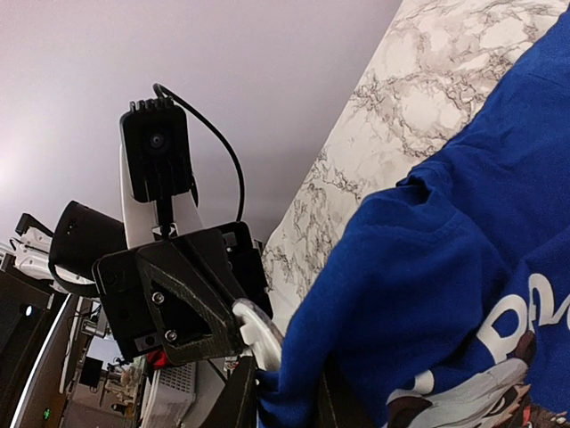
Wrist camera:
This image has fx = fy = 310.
How far does the camera sit from point (85, 103)? Measure in inches.

18.5 in

Work out which of point (500, 233) and point (223, 269) is closer to the camera.

Point (223, 269)

For this image, is point (44, 345) less than 60 in away from the camera? Return a boolean.

False

Is the gap between the camera and point (139, 201) smaller than 4 in? Return a boolean.

False

Can you tell how much farther the camera is from point (21, 309) than from point (449, 47)? Measure in inches.

118.5 in

How far is point (21, 309) located from point (223, 269)? Measure in inches.

201.6 in

